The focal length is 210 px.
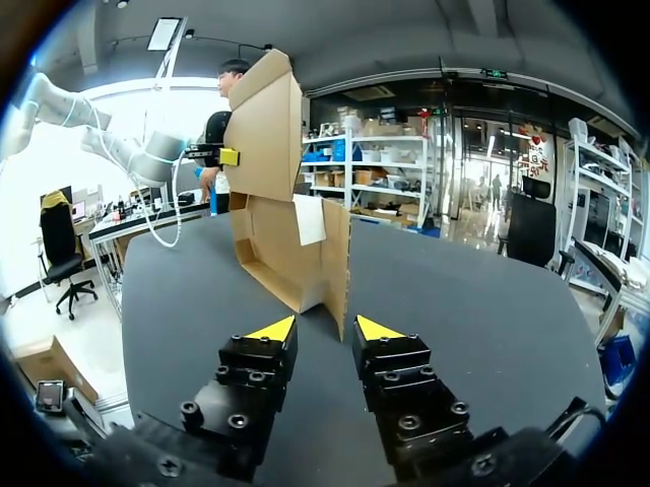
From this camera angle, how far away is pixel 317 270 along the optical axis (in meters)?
0.257

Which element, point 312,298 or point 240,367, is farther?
point 312,298

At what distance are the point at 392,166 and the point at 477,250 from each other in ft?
7.972

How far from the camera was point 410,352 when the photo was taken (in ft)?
0.241

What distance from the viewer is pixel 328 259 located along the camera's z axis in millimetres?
233

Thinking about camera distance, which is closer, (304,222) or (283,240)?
(304,222)

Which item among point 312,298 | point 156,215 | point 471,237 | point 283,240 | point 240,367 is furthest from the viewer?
point 471,237

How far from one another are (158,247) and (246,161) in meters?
0.425

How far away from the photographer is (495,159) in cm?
297.5

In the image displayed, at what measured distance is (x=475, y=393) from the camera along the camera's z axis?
122mm

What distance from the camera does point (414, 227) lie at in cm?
254.1

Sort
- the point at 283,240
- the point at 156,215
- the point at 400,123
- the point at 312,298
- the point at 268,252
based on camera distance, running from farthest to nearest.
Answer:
the point at 400,123 → the point at 156,215 → the point at 268,252 → the point at 283,240 → the point at 312,298

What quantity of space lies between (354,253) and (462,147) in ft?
14.750

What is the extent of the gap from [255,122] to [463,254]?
1.657ft

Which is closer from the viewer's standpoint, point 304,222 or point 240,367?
point 240,367

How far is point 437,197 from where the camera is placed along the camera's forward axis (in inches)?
98.96

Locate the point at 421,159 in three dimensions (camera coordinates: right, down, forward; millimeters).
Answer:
(1225, -1085, 2428)

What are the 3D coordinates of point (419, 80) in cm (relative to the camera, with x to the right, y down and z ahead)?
(140.3, -246.8, 231.0)

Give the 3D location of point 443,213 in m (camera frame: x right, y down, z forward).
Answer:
(1.534, -0.398, 2.519)

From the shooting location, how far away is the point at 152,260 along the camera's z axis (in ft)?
1.241

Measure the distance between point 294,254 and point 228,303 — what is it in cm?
11.8

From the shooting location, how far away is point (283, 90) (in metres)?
0.179

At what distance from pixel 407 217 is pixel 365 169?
0.963 m
